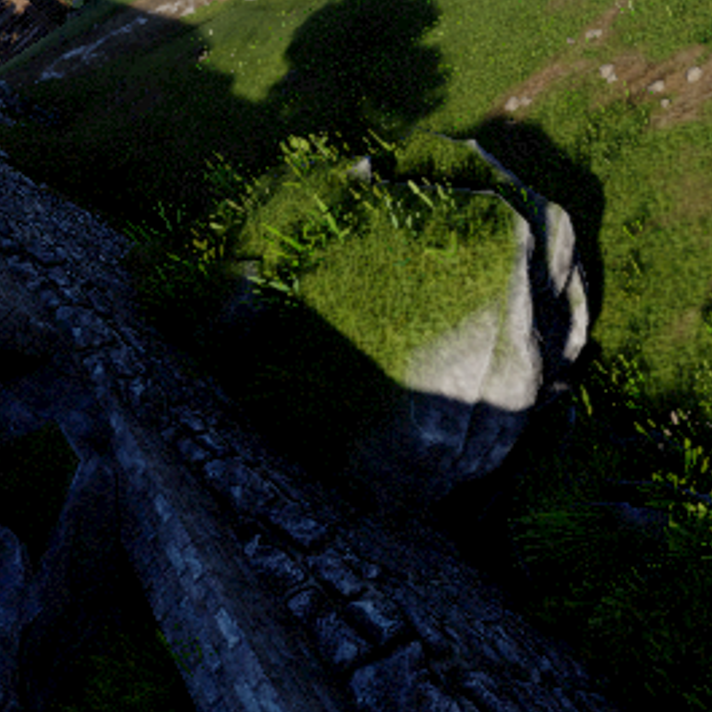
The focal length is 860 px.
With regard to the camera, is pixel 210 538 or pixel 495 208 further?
pixel 495 208

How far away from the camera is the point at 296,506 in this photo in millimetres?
8540

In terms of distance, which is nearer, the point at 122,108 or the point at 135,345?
the point at 135,345

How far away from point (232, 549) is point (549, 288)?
4.89 m

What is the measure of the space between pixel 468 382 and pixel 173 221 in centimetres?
1182

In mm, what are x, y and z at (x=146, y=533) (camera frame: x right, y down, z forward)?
(-1649, 1373, 7375)

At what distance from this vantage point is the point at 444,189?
33.2ft

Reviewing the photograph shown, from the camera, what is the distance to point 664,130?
43.0 feet

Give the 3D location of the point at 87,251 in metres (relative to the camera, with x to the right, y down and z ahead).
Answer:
(-4.11, -1.71, 13.75)

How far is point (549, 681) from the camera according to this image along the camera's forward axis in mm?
8052

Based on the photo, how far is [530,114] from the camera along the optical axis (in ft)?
50.8

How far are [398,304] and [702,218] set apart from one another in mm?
5301

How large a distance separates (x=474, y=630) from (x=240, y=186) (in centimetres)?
713

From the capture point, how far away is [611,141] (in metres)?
13.7

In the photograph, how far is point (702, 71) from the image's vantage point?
1322 centimetres

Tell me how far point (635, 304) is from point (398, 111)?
28.5ft

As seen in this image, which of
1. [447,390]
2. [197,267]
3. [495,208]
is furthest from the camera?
[197,267]

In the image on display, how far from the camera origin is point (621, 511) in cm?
906

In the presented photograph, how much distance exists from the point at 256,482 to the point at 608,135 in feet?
29.1

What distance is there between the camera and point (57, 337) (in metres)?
9.56

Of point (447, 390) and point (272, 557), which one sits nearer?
point (272, 557)

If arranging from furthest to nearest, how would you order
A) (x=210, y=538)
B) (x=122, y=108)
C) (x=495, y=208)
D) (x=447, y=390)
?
1. (x=122, y=108)
2. (x=495, y=208)
3. (x=447, y=390)
4. (x=210, y=538)

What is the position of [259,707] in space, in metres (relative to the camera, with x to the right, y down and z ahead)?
(-0.56, 2.13, 5.71)
